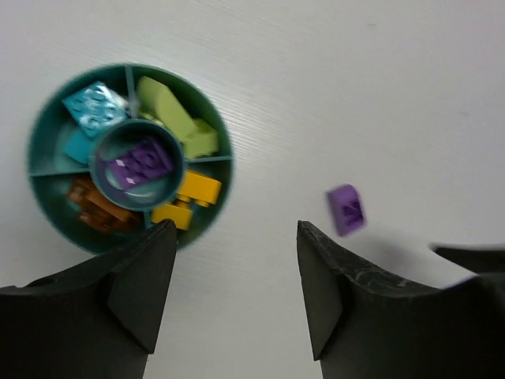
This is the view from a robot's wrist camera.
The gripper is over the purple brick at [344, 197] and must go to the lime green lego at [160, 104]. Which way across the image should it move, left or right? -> Left
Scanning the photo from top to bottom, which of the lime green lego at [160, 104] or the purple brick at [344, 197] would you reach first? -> The lime green lego
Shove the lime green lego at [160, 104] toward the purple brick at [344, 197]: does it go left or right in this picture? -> Right
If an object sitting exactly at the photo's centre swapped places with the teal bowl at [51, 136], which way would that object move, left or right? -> Left
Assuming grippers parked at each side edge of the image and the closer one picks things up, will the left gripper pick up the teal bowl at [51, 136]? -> Yes
